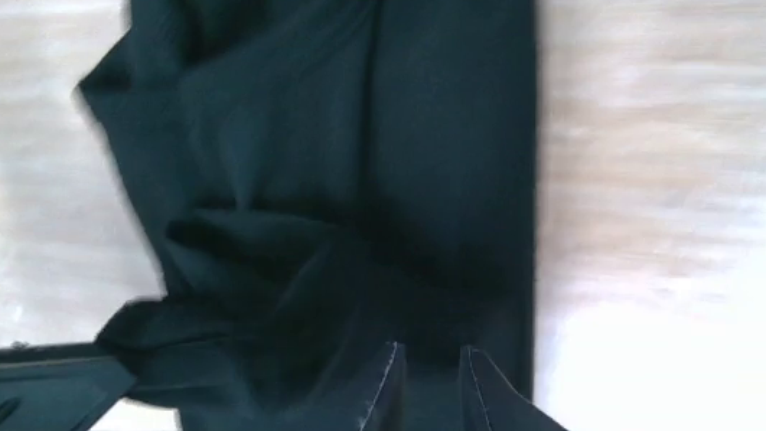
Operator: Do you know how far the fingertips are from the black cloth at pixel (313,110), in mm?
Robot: 99 mm
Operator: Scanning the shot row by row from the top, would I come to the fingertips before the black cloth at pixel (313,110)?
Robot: no
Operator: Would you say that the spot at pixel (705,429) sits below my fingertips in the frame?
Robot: yes
